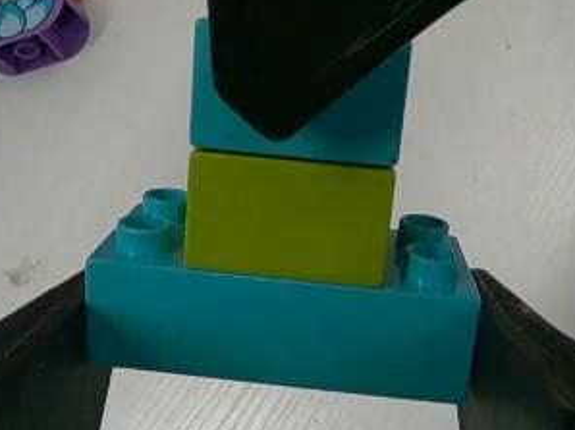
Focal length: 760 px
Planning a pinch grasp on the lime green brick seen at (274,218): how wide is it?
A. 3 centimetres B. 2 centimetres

B

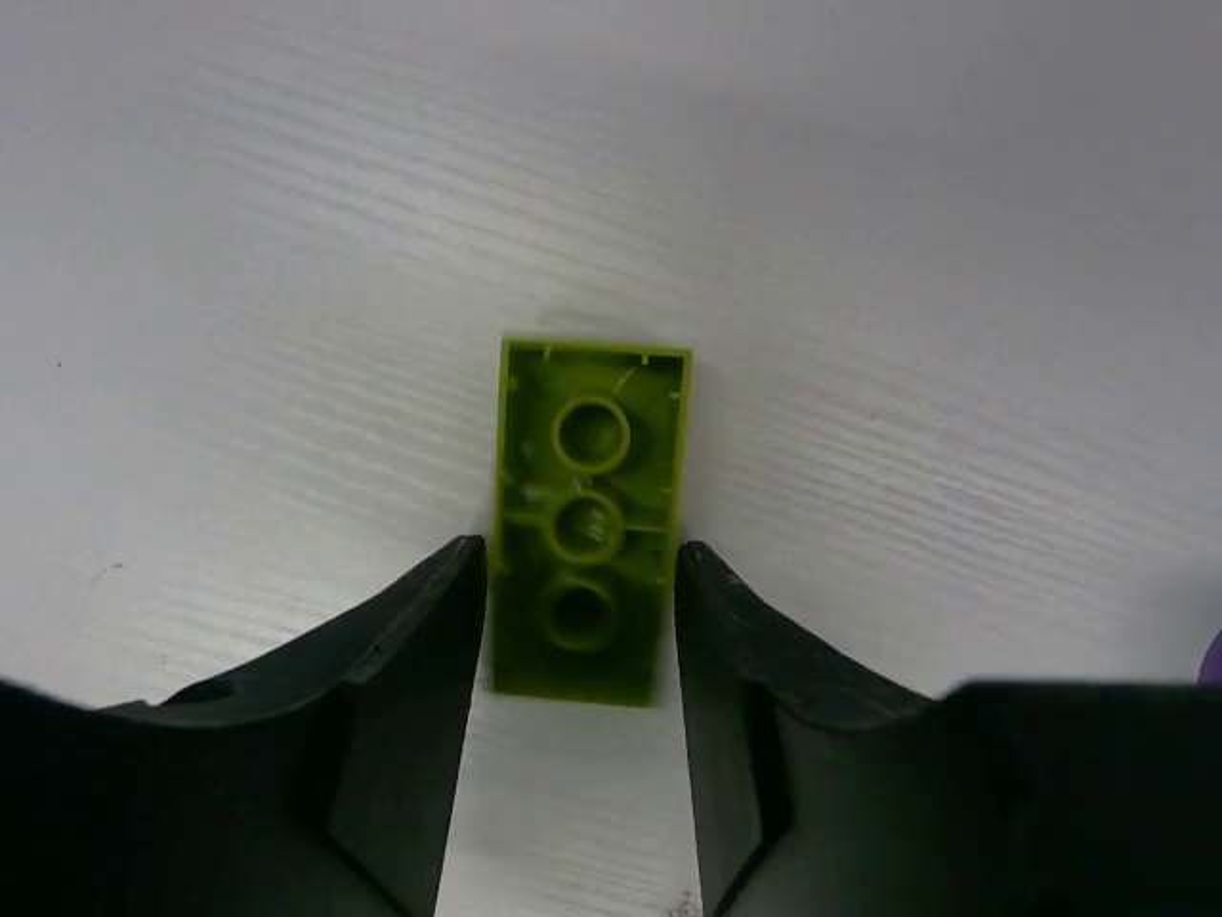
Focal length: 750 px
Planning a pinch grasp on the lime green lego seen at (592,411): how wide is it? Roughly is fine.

3 centimetres

